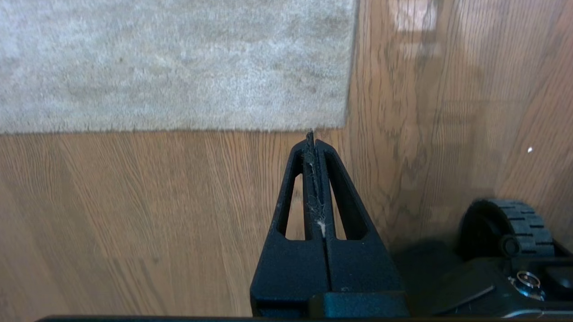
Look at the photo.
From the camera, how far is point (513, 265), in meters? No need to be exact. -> about 0.36 m
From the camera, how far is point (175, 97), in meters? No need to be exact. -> about 0.46 m
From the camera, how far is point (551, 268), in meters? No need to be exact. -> about 0.34 m
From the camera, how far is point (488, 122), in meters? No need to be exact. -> about 0.47 m
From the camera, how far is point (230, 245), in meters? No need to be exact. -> about 0.59 m
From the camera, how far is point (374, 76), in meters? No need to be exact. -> about 0.45 m
